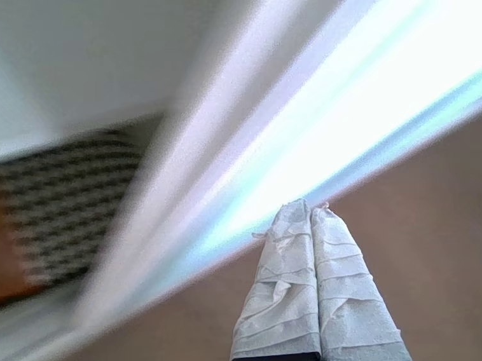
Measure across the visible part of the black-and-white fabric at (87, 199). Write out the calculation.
Actual span ≈ 17.7 cm
Edges: (13, 230), (129, 183)
Apparent span = sqrt((129 - 13)^2 + (230 - 183)^2) = 125 px
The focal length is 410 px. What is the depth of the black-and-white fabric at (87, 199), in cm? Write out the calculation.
Distance from the camera = focal length * actual span / apparent span = 410 * 17.7 / 125 = 58.1 cm
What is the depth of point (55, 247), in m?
0.57
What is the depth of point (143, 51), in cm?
34.6
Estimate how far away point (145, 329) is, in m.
0.77
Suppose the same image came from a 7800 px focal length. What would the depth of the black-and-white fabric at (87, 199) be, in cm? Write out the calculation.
Distance from the camera = focal length * actual span / apparent span = 7800 * 17.7 / 125 = 1104.5 cm
